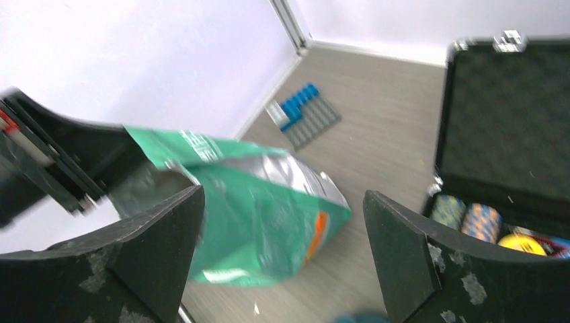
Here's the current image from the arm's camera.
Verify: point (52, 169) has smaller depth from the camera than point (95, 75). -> Yes.
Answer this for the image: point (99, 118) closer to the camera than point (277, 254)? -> No.
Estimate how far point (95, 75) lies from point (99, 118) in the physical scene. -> Roughly 3.4 inches.
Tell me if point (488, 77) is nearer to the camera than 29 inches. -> Yes.
